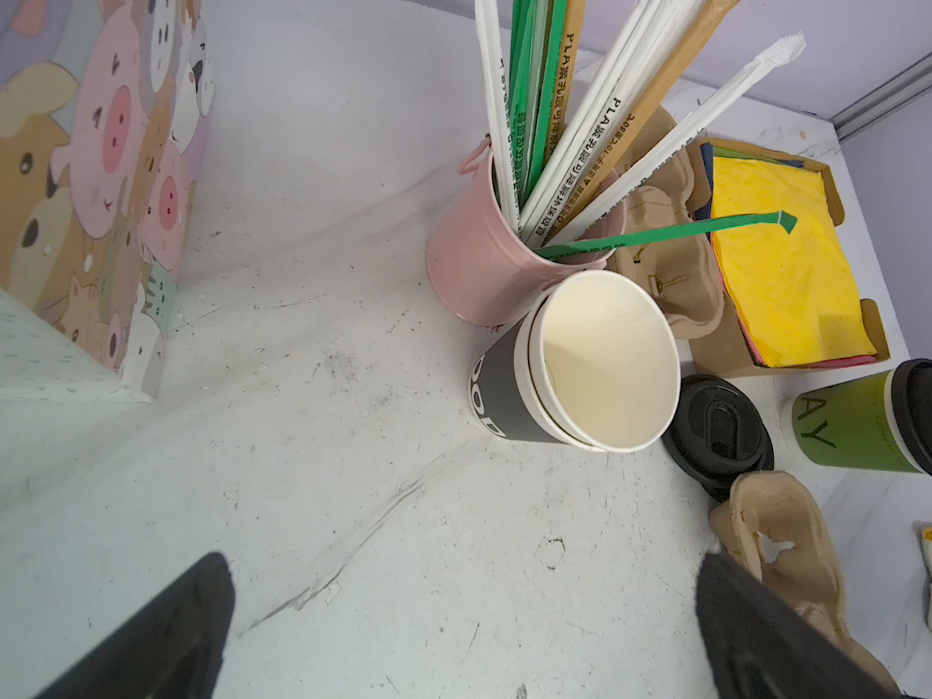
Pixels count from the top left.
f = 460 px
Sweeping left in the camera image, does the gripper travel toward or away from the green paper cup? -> away from
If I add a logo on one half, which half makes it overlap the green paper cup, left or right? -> right
